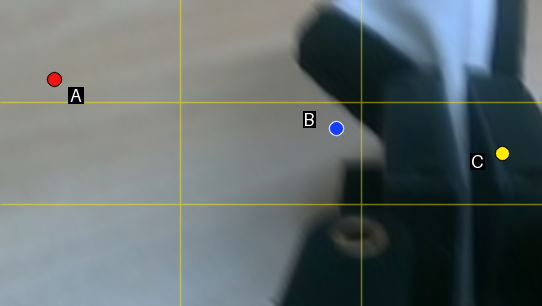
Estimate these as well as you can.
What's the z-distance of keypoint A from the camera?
16.2 cm.
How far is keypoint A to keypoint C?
11.6 cm or so.
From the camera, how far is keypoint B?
15.7 cm or so.
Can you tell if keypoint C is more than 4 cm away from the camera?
Yep.
